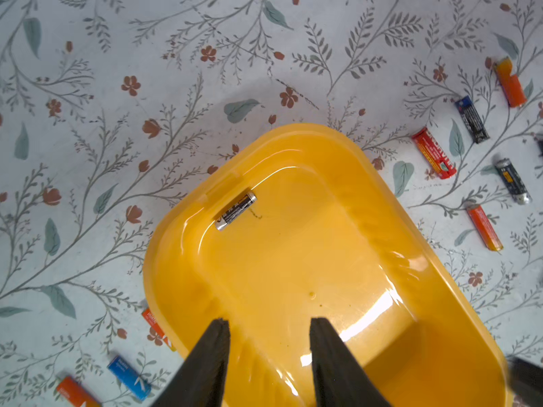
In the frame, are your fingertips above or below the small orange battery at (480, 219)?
Below.
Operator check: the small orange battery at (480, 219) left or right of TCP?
right
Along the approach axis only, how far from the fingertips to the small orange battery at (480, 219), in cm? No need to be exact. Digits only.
11
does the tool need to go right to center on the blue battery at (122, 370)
No.
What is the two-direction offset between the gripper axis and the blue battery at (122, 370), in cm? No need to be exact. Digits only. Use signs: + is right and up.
(-13, -13)
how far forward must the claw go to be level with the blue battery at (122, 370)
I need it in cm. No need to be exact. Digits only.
5
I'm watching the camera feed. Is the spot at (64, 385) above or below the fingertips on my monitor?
Below.
